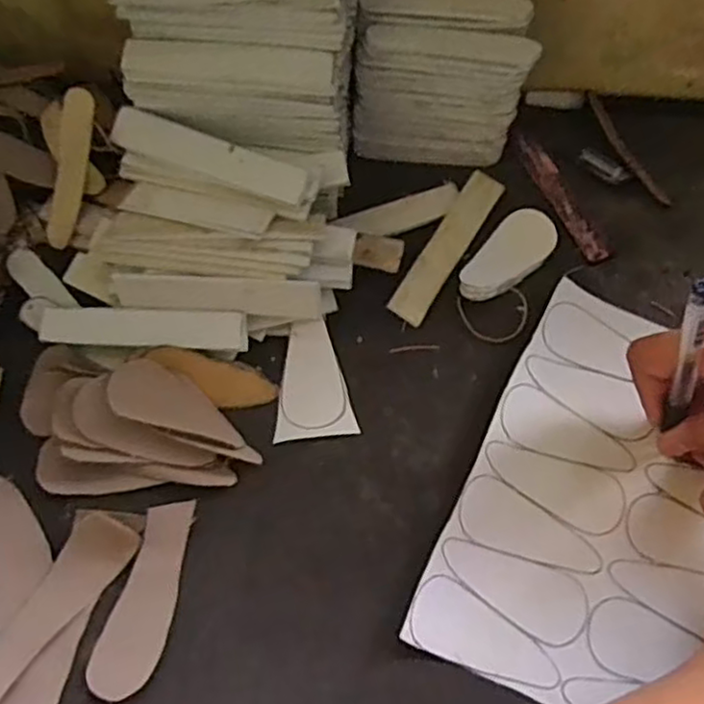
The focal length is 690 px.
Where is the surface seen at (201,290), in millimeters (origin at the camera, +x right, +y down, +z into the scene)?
(-78, -31, 356)

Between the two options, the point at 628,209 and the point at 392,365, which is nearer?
the point at 392,365

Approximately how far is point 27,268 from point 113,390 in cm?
9.7

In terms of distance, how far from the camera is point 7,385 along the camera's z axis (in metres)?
0.355

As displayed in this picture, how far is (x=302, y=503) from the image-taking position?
0.336m

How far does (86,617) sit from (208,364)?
13.0 cm

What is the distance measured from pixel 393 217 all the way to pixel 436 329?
73 millimetres

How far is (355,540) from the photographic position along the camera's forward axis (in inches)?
13.02

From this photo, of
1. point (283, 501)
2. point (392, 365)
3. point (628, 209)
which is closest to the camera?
point (283, 501)

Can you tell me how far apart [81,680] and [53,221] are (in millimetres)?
242

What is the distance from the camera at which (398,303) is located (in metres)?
0.384

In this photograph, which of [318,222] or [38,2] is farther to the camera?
[38,2]

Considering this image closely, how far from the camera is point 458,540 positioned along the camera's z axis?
32.4 cm

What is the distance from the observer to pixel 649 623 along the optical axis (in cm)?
31.3

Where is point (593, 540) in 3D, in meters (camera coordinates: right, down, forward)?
(0.116, 0.090, 0.332)

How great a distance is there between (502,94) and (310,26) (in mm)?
113

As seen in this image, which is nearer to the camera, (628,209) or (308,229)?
(308,229)

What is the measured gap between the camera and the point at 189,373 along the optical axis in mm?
352

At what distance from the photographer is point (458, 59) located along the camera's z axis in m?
0.364

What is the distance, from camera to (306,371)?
0.368m

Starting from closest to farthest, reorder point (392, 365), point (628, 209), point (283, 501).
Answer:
1. point (283, 501)
2. point (392, 365)
3. point (628, 209)

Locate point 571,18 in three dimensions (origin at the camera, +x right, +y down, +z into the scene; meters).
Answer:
(0.127, -0.192, 0.398)

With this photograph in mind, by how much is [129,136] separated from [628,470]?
309 millimetres
